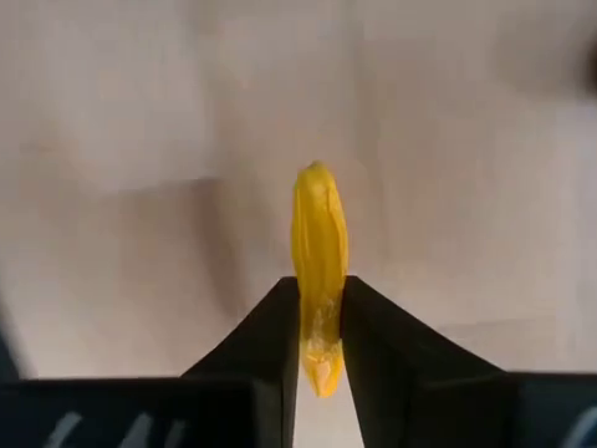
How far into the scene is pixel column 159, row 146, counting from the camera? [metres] Approximately 0.115 metres.
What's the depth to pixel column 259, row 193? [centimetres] Approximately 11.6 centimetres.
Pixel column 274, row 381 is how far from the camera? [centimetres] Approximately 5.7 centimetres.
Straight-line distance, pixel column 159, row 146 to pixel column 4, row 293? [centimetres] Approximately 8.3 centimetres.
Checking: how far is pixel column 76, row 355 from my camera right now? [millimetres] Approximately 142 millimetres.
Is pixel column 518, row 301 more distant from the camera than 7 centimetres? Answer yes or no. Yes.
